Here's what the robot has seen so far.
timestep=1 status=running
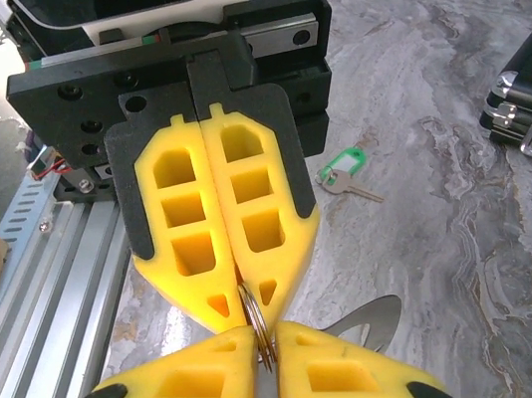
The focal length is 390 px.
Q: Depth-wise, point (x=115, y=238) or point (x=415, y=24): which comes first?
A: Point (x=115, y=238).
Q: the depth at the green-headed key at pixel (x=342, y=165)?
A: Roughly 35.4 centimetres.
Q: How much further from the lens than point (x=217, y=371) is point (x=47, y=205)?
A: Roughly 29.9 centimetres.
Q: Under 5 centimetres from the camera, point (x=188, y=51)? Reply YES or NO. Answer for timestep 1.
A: NO.
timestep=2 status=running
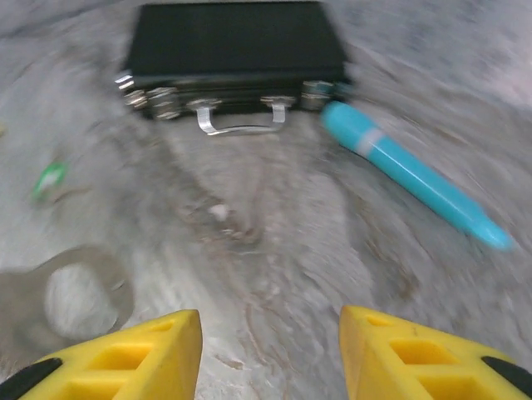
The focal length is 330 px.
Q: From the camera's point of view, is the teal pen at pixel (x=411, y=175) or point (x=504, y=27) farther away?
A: Point (x=504, y=27).
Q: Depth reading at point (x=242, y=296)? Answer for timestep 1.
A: Roughly 9.9 centimetres.
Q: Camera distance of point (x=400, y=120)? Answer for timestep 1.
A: Roughly 38.3 centimetres.
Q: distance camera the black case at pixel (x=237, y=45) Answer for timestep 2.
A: Roughly 42.9 centimetres.
